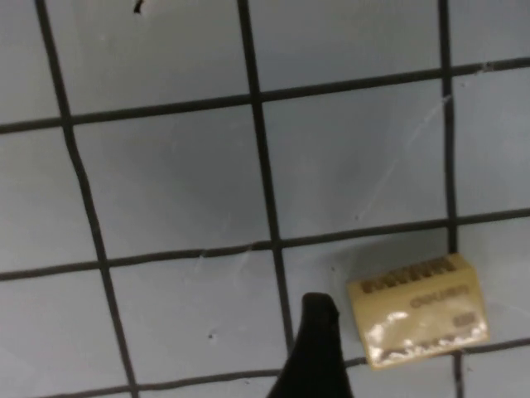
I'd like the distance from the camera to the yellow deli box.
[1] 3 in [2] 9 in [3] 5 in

[3]

